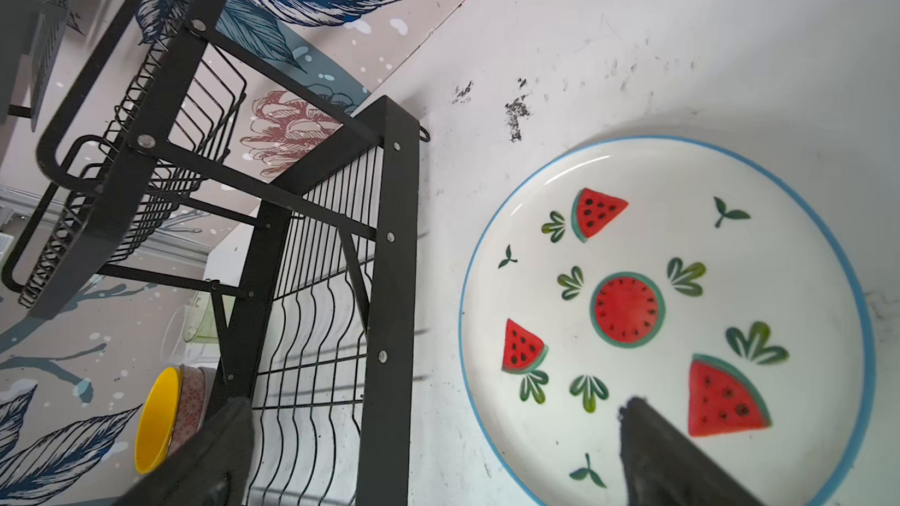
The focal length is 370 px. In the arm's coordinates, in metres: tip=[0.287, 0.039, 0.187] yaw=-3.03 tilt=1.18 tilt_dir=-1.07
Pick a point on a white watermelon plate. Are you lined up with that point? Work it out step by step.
White watermelon plate: at (652, 309)
Going straight down, the gripper lands at: (647, 433)
Gap right in the image ≈ 0.024 m
Gap up in the image ≈ 0.055 m
Image right, in the arm's axes = (cos(yaw), sin(yaw)) = (cos(-3.03), sin(-3.03)) = (-0.994, -0.111)
Image up, in the arm's axes = (-sin(yaw), cos(yaw)) = (0.111, -0.994)
Move = gap right × image right + gap up × image up = 0.024 × (-0.994, -0.111) + 0.055 × (0.111, -0.994) = (-0.018, -0.057) m
Target = tip + move = (0.287, 0.039) + (-0.018, -0.057) = (0.269, -0.018) m
Distance to move = √((-0.018)² + (-0.057)²) = 0.060 m
Lined up (within 0.02 m)? 0.060 ≥ 0.02, so no
